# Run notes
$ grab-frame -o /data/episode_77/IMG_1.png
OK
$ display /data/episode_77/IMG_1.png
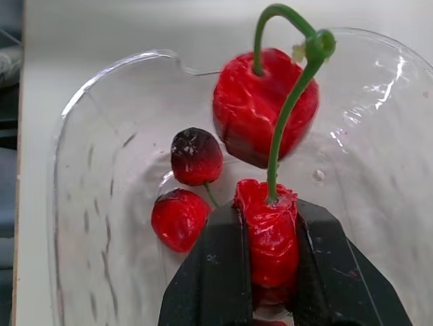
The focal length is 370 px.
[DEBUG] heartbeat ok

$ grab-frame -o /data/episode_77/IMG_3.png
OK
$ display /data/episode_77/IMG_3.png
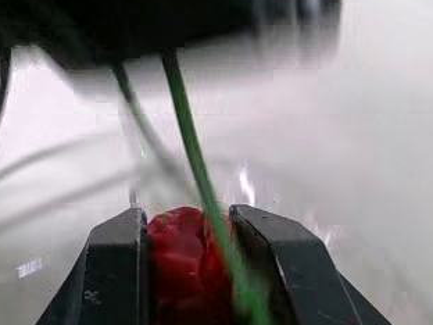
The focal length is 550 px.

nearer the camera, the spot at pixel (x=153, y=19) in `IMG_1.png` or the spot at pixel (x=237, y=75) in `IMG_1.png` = spot at pixel (x=237, y=75) in `IMG_1.png`
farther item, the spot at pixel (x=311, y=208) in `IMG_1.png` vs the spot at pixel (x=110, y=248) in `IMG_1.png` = spot at pixel (x=110, y=248) in `IMG_1.png`
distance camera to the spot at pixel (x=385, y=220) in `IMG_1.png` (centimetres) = 19
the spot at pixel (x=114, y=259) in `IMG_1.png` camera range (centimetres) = 19
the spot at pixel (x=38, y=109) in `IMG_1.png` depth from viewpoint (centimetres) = 22
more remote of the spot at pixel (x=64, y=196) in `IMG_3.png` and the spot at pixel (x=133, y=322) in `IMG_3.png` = spot at pixel (x=64, y=196) in `IMG_3.png`
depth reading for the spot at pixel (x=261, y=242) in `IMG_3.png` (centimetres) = 8
